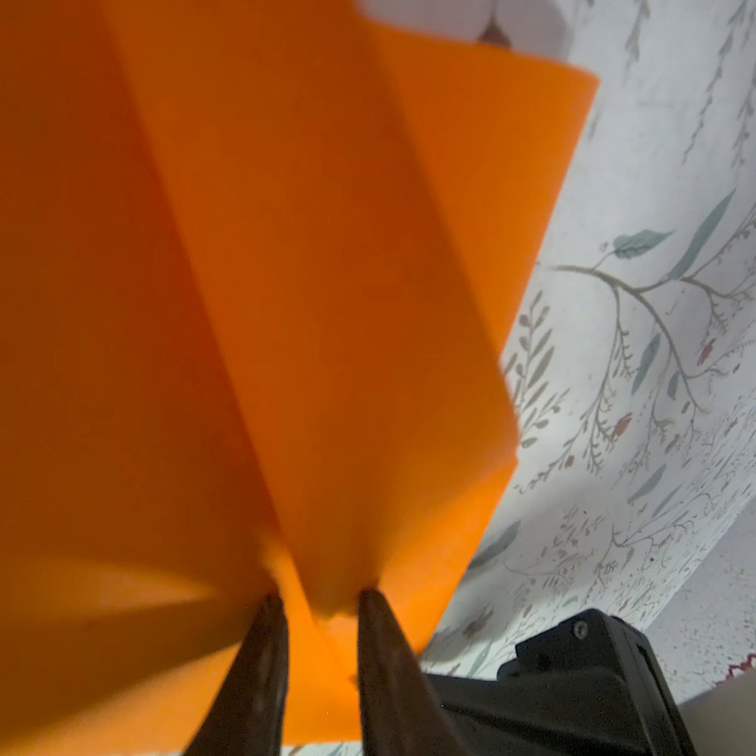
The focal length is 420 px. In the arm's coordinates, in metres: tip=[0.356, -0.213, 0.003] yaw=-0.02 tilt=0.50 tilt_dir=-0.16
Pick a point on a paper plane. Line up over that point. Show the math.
Paper plane: at (86, 294)
Going straight down, the gripper lands at: (322, 619)
Error right in the image ~ -0.028 m
Error up in the image ~ 0.073 m
Image right, in the arm's axes = (cos(yaw), sin(yaw)) = (cos(-0.02), sin(-0.02)) = (1.000, -0.020)
Image up, in the arm's axes = (-sin(yaw), cos(yaw)) = (0.020, 1.000)
Move = error right * image right + error up * image up = -0.028 * (1.000, -0.020) + 0.073 * (0.020, 1.000) = (-0.027, 0.074) m
New position = tip + move = (0.356, -0.213) + (-0.027, 0.074) = (0.329, -0.139) m
Length of the move = sqrt((-0.027)**2 + 0.074**2) = 0.079 m
Lined up before the move (within 0.02 m)? 0.079 >= 0.02, so no
